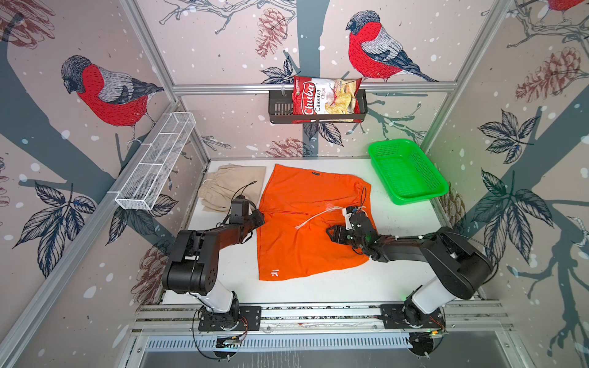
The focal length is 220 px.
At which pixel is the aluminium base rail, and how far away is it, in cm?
(344, 325), 73.3 cm
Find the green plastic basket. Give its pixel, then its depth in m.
(398, 165), 1.201 m
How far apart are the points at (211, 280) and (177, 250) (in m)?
0.098
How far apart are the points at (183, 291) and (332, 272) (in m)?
0.544
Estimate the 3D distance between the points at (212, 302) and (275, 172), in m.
0.705
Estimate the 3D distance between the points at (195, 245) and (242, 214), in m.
0.258
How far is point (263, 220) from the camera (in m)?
0.872
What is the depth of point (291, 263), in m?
0.868
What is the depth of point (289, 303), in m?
0.789
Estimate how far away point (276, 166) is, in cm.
118.2
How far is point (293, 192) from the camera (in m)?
1.080
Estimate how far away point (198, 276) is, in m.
0.457
